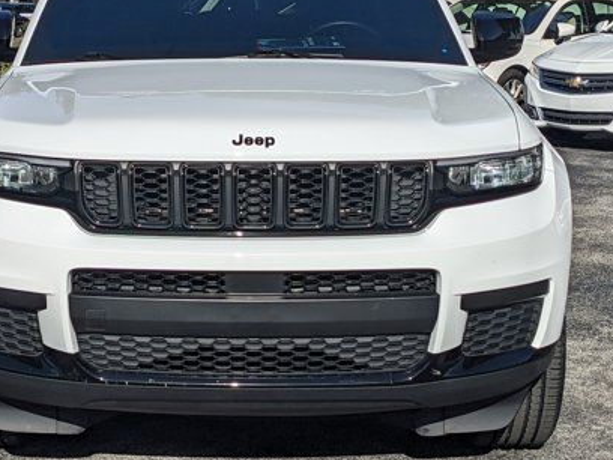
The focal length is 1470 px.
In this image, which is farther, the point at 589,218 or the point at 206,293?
the point at 589,218

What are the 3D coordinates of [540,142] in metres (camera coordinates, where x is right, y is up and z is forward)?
(0.71, 0.27, 4.51)

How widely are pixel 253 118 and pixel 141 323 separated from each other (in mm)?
673

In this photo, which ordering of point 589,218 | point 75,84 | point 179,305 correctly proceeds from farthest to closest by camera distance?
point 589,218 → point 75,84 → point 179,305

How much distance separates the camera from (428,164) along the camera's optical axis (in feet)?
13.7

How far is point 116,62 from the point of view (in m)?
5.24

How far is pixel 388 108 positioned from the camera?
14.4 feet

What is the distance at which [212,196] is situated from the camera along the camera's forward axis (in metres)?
4.12

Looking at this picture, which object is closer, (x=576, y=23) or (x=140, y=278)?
(x=140, y=278)

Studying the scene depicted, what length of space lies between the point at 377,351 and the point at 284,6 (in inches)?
76.9

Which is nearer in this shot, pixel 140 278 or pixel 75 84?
pixel 140 278

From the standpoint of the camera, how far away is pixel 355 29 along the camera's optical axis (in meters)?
5.58

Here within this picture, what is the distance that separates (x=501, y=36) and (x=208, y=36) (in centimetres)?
137

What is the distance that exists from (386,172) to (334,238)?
0.79 feet

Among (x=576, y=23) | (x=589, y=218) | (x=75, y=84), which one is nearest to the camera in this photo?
(x=75, y=84)

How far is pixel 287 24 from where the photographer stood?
5590 mm

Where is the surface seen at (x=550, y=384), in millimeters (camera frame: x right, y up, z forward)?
(781, -493, 4772)

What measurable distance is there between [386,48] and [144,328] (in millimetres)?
1869

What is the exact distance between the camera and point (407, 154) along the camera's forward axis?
4.16 meters

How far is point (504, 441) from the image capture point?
4899 mm

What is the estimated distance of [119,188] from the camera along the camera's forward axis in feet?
13.5

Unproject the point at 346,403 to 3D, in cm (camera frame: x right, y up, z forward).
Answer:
(11, -49, 418)

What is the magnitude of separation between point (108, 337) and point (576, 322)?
335 cm
